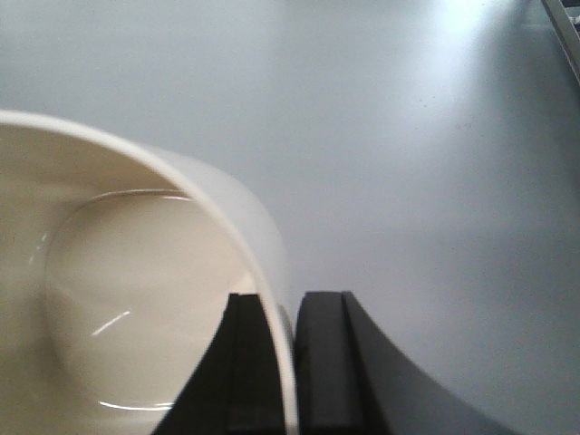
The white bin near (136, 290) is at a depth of 0.5 feet.
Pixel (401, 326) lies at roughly 3.5 feet from the camera.
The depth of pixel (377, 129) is 4.9 feet.
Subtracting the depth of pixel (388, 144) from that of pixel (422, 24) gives 1.4 feet.
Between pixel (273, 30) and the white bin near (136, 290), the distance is 6.3 feet.
